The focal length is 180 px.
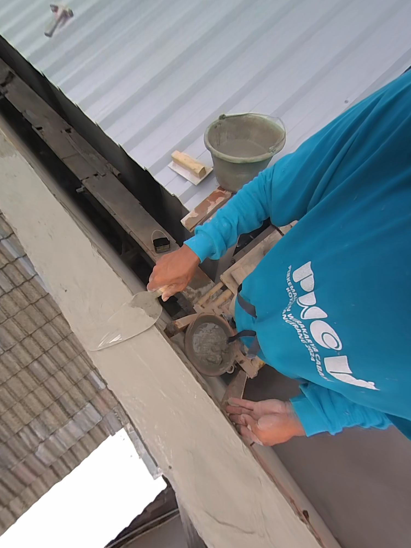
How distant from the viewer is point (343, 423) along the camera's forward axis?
13.16 inches

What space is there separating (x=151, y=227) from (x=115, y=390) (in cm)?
205.2

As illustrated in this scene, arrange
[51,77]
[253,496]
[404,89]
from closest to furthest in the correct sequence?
[404,89] < [253,496] < [51,77]

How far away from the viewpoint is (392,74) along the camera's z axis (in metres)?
0.78

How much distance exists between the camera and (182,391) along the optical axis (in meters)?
0.39

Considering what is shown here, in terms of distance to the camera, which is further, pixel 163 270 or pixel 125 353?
pixel 125 353

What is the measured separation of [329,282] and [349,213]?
0.08m

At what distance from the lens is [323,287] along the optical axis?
0.721ft

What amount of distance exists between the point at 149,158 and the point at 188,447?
1.15 metres

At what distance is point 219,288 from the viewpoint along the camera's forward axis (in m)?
2.01

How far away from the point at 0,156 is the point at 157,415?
0.93 m

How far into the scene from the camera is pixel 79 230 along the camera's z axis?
0.52 meters

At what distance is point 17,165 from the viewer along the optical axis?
1.966 feet

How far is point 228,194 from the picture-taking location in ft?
2.41

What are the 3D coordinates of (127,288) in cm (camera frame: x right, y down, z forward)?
(-20.1, 3.8, 47.3)

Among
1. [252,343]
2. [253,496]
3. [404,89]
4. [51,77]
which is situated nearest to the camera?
[404,89]

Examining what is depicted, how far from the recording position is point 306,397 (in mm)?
368

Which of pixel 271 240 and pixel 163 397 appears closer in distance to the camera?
pixel 163 397

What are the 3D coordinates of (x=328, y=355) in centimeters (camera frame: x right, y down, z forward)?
(16.6, 10.9, 24.8)

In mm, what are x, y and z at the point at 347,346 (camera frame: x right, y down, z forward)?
(165, 84, 212)

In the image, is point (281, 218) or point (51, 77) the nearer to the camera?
point (281, 218)

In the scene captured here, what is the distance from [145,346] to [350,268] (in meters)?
0.41

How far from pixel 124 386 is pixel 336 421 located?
1.376ft
